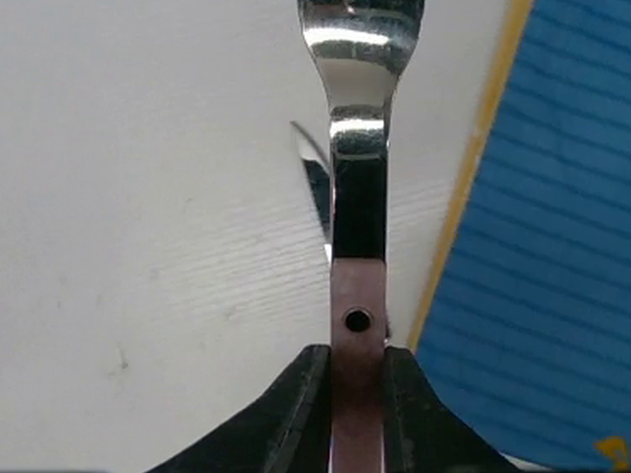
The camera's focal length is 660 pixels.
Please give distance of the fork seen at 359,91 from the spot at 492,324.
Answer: About 19.8 centimeters, straight-line.
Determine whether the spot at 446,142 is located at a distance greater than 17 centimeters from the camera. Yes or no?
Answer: yes
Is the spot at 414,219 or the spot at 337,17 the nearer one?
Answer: The spot at 337,17 sits closer.
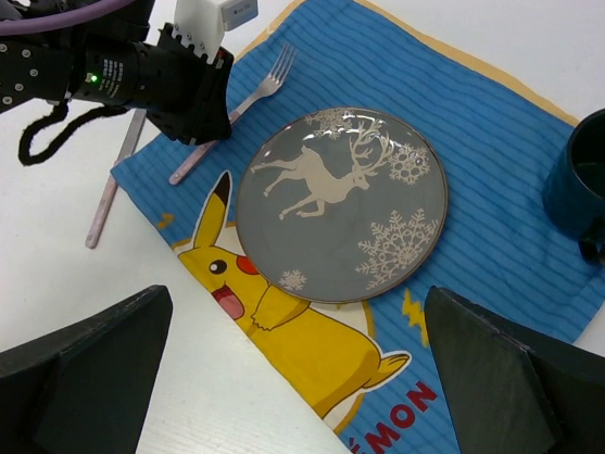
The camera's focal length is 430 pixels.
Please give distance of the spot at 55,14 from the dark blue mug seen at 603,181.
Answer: About 46.7 centimeters, straight-line.
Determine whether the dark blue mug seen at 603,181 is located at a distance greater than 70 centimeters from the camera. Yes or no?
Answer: no
